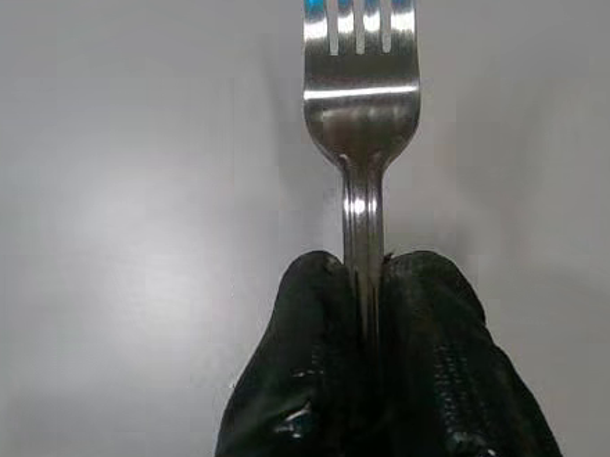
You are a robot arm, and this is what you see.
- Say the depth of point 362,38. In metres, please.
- It's about 0.112 m away.
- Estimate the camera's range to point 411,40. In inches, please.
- Somewhere near 4.5 in.
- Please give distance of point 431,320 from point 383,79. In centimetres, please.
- Roughly 5.2 cm.
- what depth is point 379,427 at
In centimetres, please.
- Estimated at 7.7 cm.
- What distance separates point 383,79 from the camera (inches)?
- The depth is 4.2 in.
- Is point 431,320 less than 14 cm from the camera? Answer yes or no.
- Yes.
